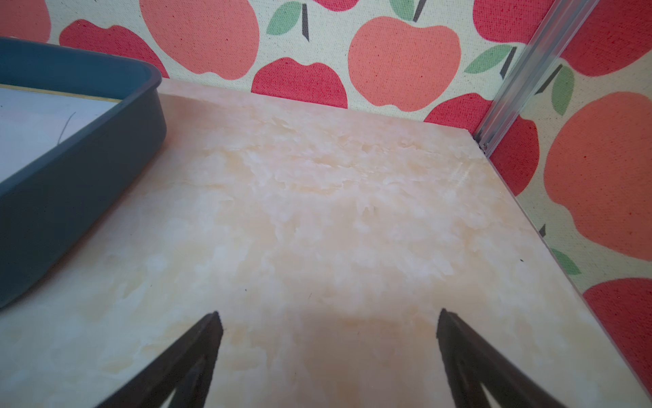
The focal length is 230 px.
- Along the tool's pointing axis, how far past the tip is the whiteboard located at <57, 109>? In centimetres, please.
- 18.7 cm
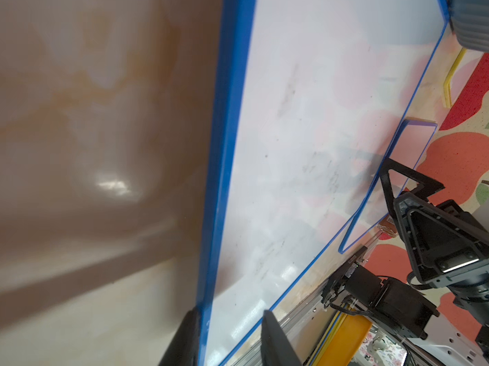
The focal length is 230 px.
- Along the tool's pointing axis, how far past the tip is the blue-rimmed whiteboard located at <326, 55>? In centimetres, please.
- 3.3 cm
